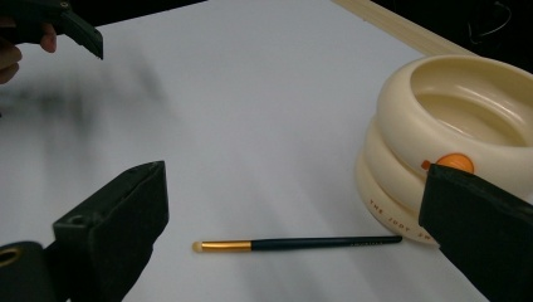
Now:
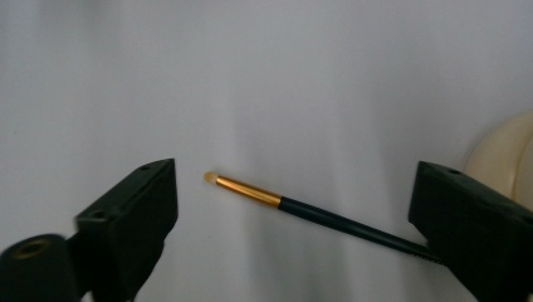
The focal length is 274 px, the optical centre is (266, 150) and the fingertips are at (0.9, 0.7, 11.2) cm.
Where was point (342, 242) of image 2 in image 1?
[305, 256]
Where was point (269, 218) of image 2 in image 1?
[246, 260]
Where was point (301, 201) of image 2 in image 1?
[265, 239]
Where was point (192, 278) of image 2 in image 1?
out of view
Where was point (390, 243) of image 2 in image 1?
[336, 242]
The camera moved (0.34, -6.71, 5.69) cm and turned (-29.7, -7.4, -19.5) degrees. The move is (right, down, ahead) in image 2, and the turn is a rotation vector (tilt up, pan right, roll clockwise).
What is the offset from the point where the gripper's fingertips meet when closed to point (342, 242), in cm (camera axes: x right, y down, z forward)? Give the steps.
In image 1: (305, 256)
Lens distortion: small
Without the rotation = (305, 256) rotated by (29.7, 7.4, 19.5) degrees = (326, 124)
Shift in y = 124 - 242 = -118 px
Pixels from centre = 124 - 150 = -26 px
Depth = (focal length * move down - pixels from centre * move ahead) / shift = (274 * (-6.71) - (-26) * 5.69) / (-118) = (-1838.54 - (-147.94)) / (-118) = -1690.6 / (-118) = 14.3 cm
Right of the camera = (x - centre x) * depth / focal length = (342 - 266) * 14.3 / 274 = 4.0 cm
Down from the camera = (y - centre y) * depth / focal length = (242 - 150) * 14.3 / 274 = 4.8 cm
Offset = (right, down, depth) - fingertips = (4.0, 4.8, 14.3) - (0.9, 0.7, 11.2) = (3.1, 4.1, 3.1) cm
Between the fingers? no
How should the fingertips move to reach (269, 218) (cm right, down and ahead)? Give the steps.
In image 1: (246, 260)
Lens distortion: small
Without the rotation = (246, 260) rotated by (29.7, 7.4, 19.5) degrees = (272, 108)
Shift in y = 108 - 218 = -110 px
Pixels from centre = 108 - 150 = -42 px
Depth = (focal length * move down - pixels from centre * move ahead) / shift = (274 * (-6.71) - (-42) * 5.69) / (-110) = (-1838.54 - (-238.98)) / (-110) = -1599.56 / (-110) = 14.5 cm
Right of the camera = (x - centre x) * depth / focal length = (269 - 266) * 14.5 / 274 = 0.2 cm
Down from the camera = (y - centre y) * depth / focal length = (218 - 150) * 14.5 / 274 = 3.6 cm
Offset = (right, down, depth) - fingertips = (0.2, 3.6, 14.5) - (0.9, 0.7, 11.2) = (-0.7, 2.9, 3.3) cm
Between the fingers? no
